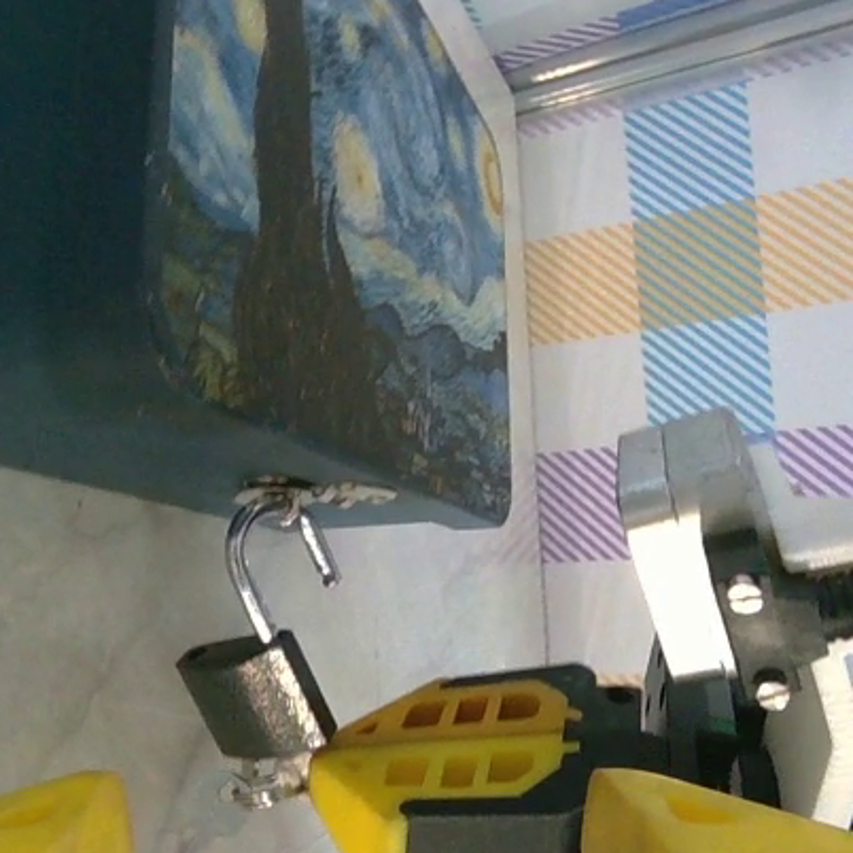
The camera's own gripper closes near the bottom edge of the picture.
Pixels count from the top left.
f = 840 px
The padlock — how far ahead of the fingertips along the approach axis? 0.085 metres
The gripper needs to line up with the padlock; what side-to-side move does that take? 0.022 metres to the left
